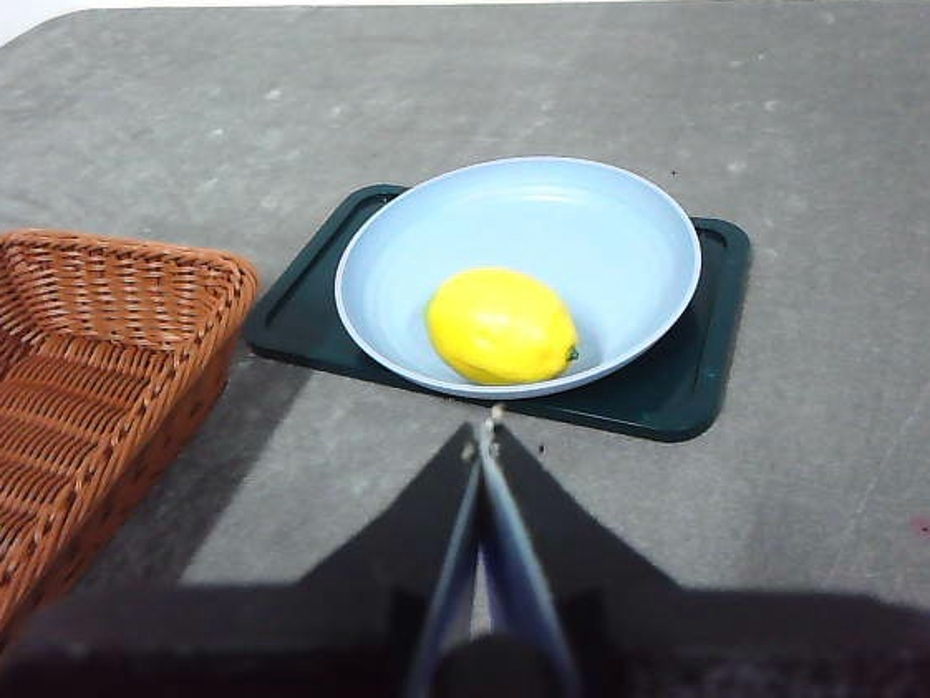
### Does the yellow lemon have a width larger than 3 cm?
yes

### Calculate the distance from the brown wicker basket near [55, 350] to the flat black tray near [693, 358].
35.4 cm

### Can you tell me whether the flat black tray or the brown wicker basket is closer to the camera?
the flat black tray

